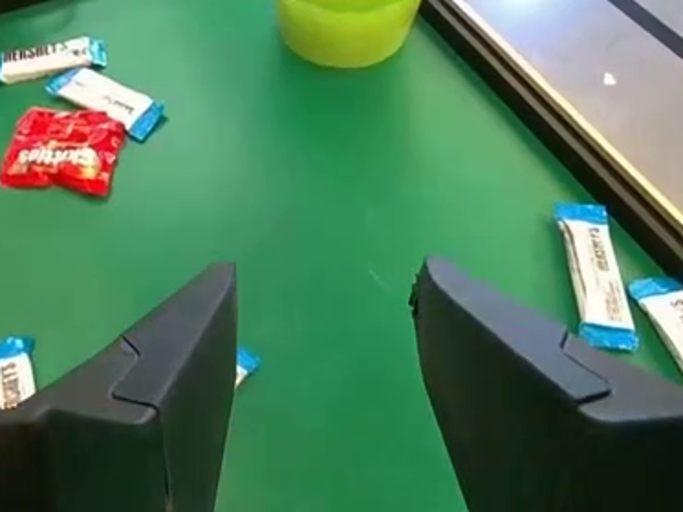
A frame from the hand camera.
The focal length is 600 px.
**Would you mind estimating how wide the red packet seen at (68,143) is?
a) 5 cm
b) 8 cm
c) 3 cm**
b

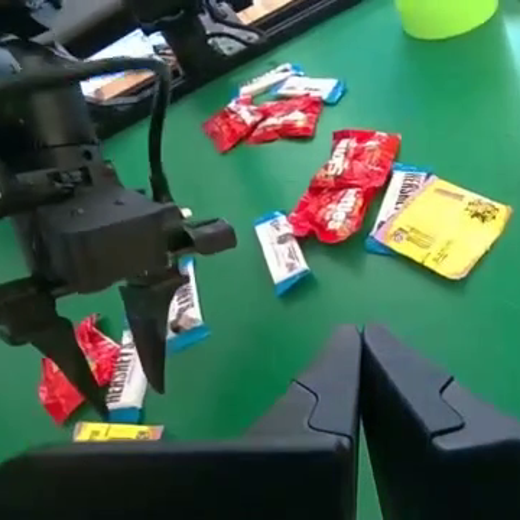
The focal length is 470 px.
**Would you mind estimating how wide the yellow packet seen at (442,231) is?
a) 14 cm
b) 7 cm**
b

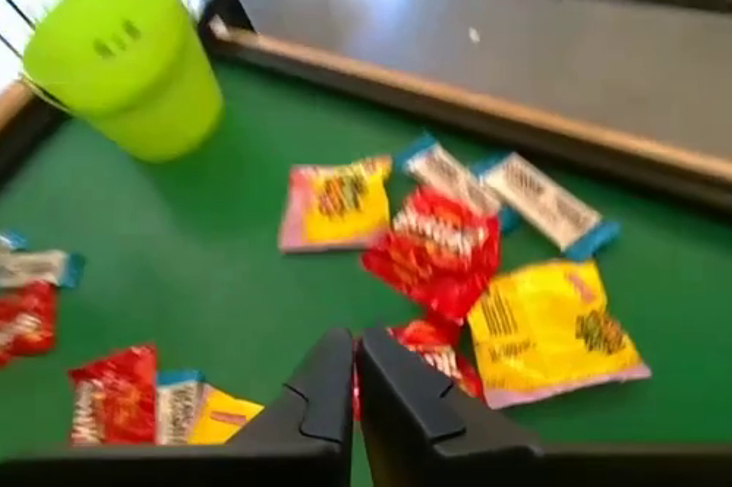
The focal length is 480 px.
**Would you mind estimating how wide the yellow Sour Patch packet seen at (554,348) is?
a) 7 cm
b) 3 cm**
a

